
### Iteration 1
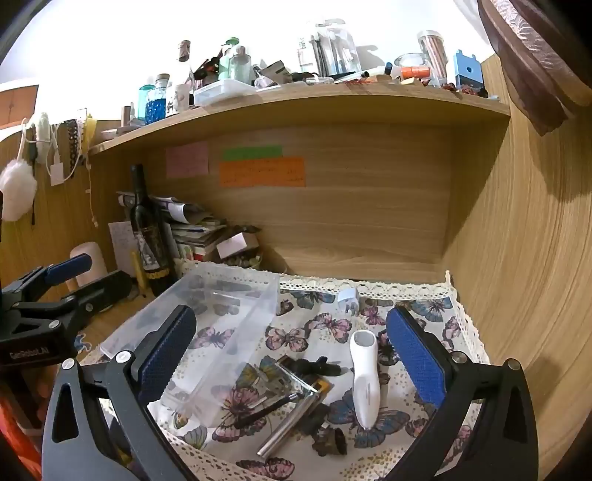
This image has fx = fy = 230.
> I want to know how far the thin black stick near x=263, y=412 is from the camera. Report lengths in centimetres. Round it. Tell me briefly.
About 21 cm from the camera.
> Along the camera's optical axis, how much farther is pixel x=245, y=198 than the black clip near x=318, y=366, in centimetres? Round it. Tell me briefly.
The gap is 26 cm.
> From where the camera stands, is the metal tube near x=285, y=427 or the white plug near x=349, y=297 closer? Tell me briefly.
The metal tube is nearer.

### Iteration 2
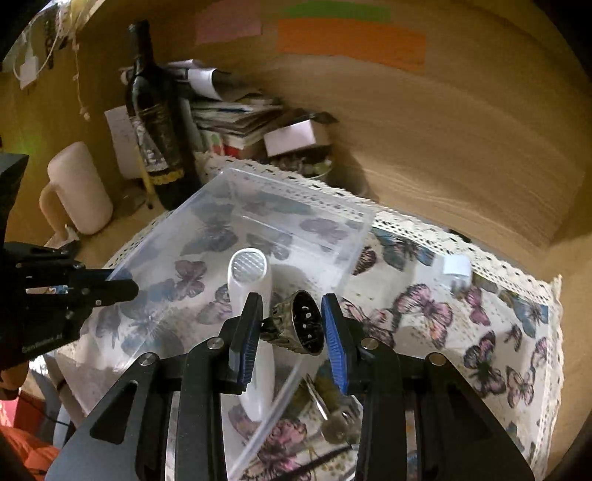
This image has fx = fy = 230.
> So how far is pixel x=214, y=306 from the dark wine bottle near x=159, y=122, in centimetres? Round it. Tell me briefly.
Roughly 23 cm.
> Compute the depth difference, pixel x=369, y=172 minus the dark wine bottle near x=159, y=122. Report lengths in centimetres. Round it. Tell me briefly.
About 11 cm further away.
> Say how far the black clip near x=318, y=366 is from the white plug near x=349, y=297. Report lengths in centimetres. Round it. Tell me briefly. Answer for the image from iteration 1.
Somewhere around 15 cm.
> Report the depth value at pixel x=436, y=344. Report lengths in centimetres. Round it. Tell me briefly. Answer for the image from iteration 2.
The camera is 18 cm from pixel x=436, y=344.
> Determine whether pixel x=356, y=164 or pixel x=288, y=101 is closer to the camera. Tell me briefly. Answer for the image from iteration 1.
Pixel x=288, y=101 is the nearer one.
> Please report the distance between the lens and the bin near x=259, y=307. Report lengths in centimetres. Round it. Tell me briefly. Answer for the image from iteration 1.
It's about 32 cm away.
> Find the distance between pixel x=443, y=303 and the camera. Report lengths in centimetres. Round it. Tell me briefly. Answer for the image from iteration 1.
It's about 35 cm away.
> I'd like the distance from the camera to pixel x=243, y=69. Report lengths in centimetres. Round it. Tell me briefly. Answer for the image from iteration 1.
It's about 32 cm away.
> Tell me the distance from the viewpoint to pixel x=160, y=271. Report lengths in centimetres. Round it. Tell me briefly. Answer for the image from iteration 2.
Depth: 23 cm.
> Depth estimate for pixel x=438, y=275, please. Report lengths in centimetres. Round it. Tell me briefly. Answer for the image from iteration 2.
Pixel x=438, y=275 sits about 23 cm away.
